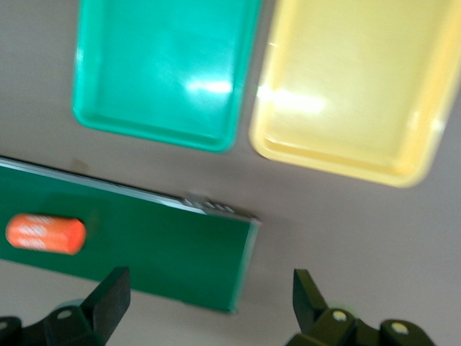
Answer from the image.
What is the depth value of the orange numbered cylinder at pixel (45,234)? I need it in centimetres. 36.5 centimetres
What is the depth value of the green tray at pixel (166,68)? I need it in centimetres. 42.9 centimetres
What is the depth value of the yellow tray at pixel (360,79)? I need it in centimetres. 41.6 centimetres
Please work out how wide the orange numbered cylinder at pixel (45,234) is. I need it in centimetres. 4.8 centimetres
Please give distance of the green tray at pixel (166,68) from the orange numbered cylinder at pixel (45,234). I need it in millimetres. 290 millimetres
